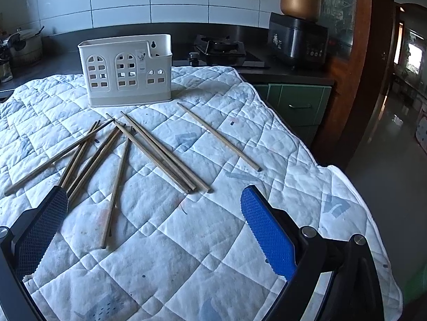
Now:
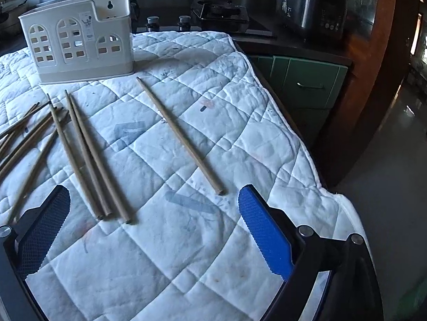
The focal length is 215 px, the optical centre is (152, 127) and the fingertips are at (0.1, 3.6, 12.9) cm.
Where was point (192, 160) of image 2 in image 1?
[235, 153]
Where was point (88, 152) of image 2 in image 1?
[163, 152]
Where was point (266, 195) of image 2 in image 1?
[284, 170]
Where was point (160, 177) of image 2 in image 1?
[218, 164]
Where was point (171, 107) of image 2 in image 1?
[210, 123]
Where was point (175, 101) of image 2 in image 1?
[212, 119]
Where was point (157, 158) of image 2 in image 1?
[212, 154]
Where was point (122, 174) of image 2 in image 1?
[193, 165]
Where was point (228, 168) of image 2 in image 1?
[258, 156]
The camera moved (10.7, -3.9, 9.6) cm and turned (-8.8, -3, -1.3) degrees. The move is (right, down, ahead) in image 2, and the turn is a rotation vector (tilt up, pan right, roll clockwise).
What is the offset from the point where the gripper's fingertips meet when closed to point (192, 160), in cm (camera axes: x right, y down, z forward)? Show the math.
Match in image 1: (235, 153)
Lens distortion: too large to triangulate
Depth ≈ 22.5 cm
Right of the camera = (x - centre x) * depth / focal length = (192 - 152) * 22.5 / 215 = 4.2 cm
Down from the camera = (y - centre y) * depth / focal length = (160 - 127) * 22.5 / 215 = 3.5 cm
Offset = (right, down, depth) - fingertips = (4.2, 3.5, 22.5) - (0.1, 3.6, 12.9) = (4.1, -0.1, 9.6) cm
If I closed now, would that point be between the fingertips? no
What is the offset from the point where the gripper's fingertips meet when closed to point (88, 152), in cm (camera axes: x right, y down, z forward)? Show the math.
Match in image 1: (163, 152)
Lens distortion: small
Corrected for the turn = (163, 152) rotated by (8.8, 3, 1.3) degrees = (174, 119)
Parallax in x = 174 - 88 = 86 px
Pixels from centre = 174 - 152 = 22 px
Depth = (focal length * move right - pixels from centre * move ahead) / parallax = (215 * 10.7 - 22 * 9.6) / 86 = (2300.5 - 211.2) / 86 = 2089.3 / 86 = 24.3 cm
Right of the camera ≈ -7.5 cm
Down from the camera ≈ 2.8 cm
Offset = (right, down, depth) - fingertips = (-7.5, 2.8, 24.3) - (0.1, 3.6, 12.9) = (-7.6, -0.8, 11.4) cm
If I closed now, would that point be between the fingertips? no
